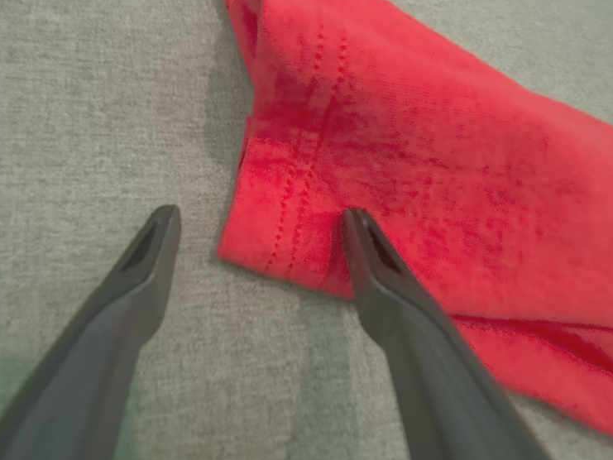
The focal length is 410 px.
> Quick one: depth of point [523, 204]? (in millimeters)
Point [523, 204] has a depth from the camera of 117 millimeters.
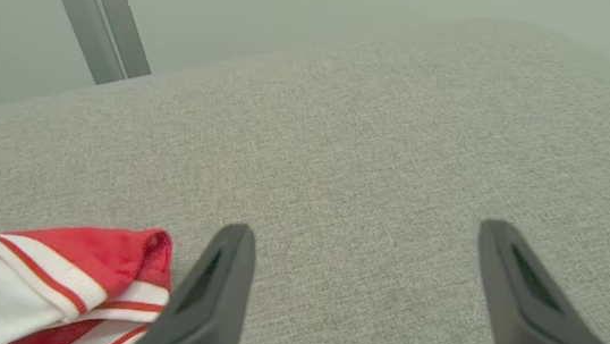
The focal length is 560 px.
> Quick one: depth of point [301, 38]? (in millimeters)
Point [301, 38] has a depth from the camera of 790 millimeters.
